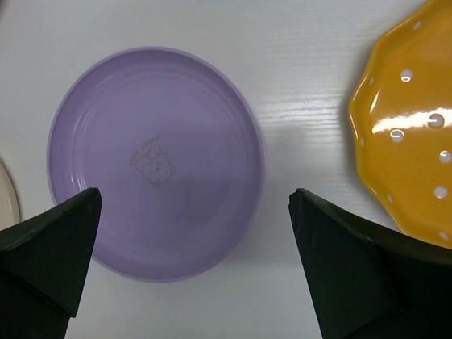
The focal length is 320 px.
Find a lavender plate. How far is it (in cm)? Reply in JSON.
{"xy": [154, 128], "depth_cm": 28.6}
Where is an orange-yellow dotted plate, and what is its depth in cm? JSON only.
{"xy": [400, 104], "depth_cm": 22.8}
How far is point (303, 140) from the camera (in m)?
0.255
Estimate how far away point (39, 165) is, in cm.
32.6
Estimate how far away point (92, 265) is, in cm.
31.2
